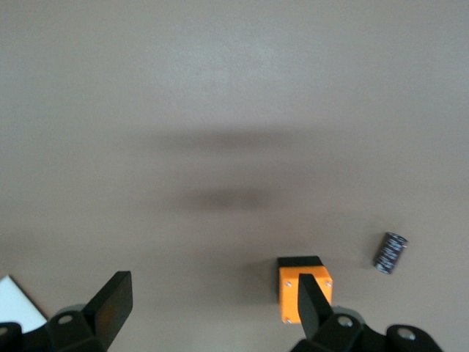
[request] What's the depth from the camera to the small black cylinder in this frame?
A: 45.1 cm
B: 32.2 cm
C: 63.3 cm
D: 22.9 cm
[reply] A
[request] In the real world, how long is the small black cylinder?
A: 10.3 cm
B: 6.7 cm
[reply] B
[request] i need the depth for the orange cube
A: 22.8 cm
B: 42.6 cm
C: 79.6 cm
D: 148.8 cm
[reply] B
